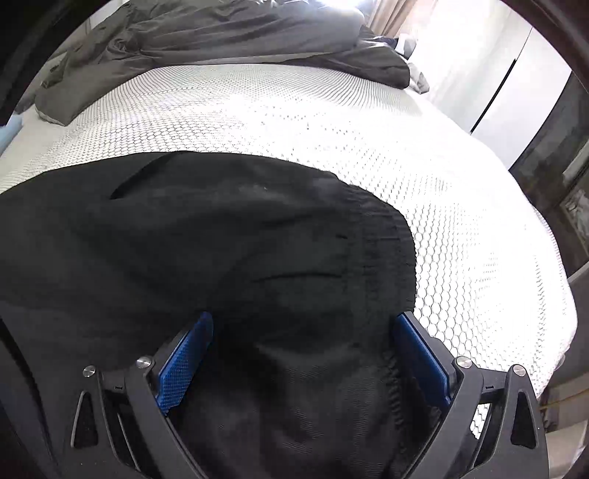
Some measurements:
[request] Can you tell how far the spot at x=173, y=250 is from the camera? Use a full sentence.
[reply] The distance from the camera to the spot at x=173, y=250 is 109 mm.
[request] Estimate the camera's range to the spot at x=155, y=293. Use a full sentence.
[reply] In camera coordinates, the spot at x=155, y=293 has a depth of 102 mm.
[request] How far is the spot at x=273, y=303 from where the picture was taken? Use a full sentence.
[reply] From the look of it, the spot at x=273, y=303 is 108 mm from the camera.
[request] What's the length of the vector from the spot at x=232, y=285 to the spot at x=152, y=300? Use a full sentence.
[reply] distance from the spot at x=232, y=285 to the spot at x=152, y=300 is roughly 47 mm
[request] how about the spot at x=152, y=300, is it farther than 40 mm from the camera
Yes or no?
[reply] yes
